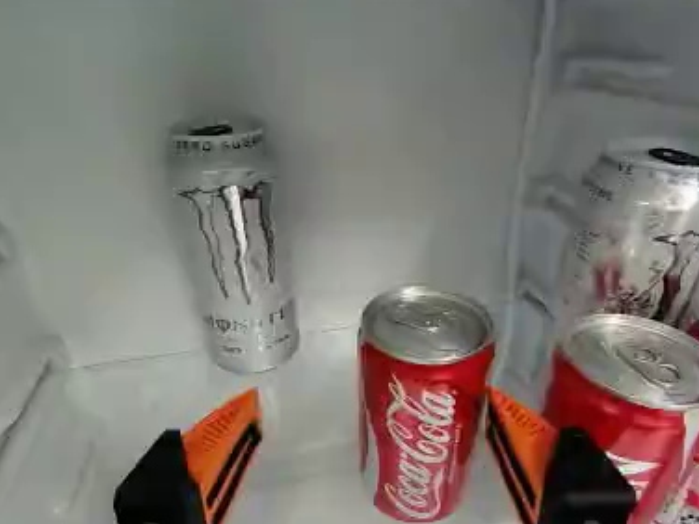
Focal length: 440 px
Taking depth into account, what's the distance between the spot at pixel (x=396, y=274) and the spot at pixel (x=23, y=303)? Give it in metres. roughly 0.264 metres
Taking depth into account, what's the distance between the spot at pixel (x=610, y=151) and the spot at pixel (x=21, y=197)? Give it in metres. roughly 0.338 metres
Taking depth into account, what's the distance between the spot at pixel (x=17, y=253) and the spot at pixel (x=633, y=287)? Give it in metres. roughly 0.364 metres
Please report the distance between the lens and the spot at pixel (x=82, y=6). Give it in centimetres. roughly 26.9 centimetres
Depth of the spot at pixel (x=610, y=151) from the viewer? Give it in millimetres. roughly 207 millimetres
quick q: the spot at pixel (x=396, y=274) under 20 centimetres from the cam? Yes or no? no
